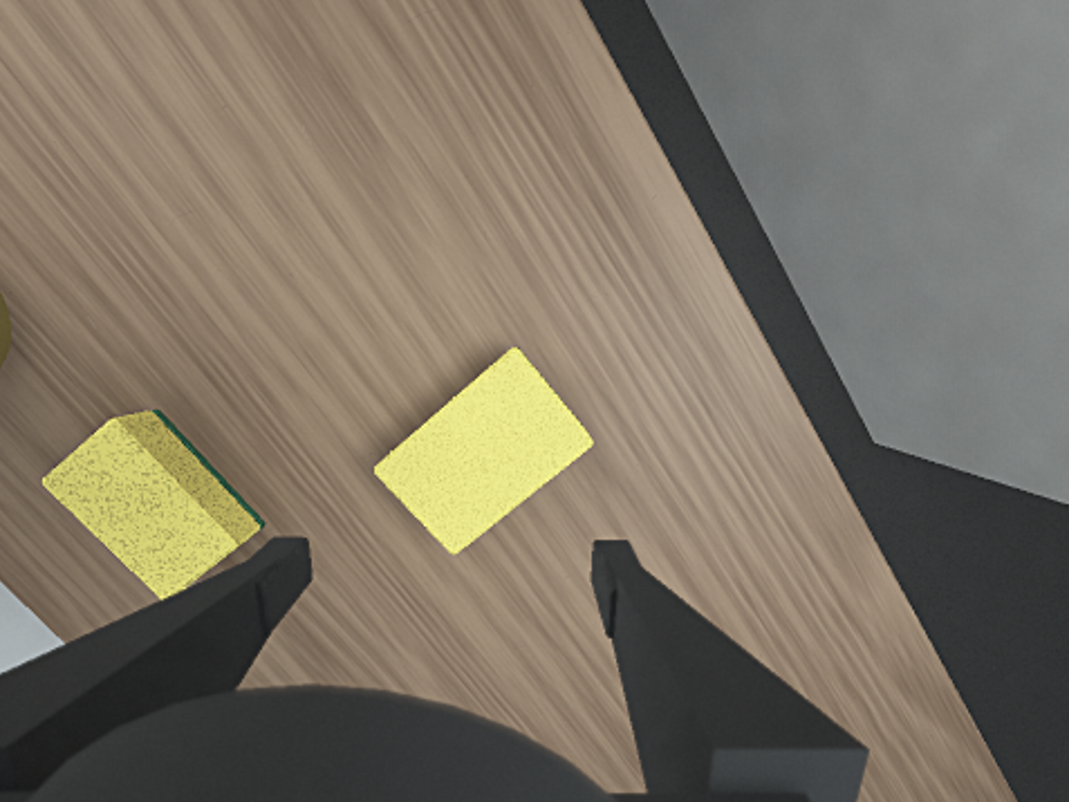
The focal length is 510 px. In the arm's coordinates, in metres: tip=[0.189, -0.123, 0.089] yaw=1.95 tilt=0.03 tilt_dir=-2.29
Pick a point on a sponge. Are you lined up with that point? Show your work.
Sponge: at (485, 451)
Going straight down, the gripper lands at: (490, 433)
Error right in the picture ~ -0.003 m
Error up in the picture ~ -0.011 m
Picture right, in the arm's axes = (cos(yaw), sin(yaw)) = (cos(1.95), sin(1.95)) = (-0.370, 0.929)
Picture up, in the arm's axes = (-sin(yaw), cos(yaw)) = (-0.929, -0.370)
Move = error right * picture right + error up * picture up = -0.003 * (-0.370, 0.929) + (-0.011) * (-0.929, -0.370) = (0.011, 0.001) m
Goal = tip + move = (0.189, -0.123) + (0.011, 0.001) = (0.200, -0.122) m
Length of the move = sqrt(0.011**2 + 0.001**2) = 0.011 m
Lined up (within 0.02 m)? 0.011 < 0.02, so yes
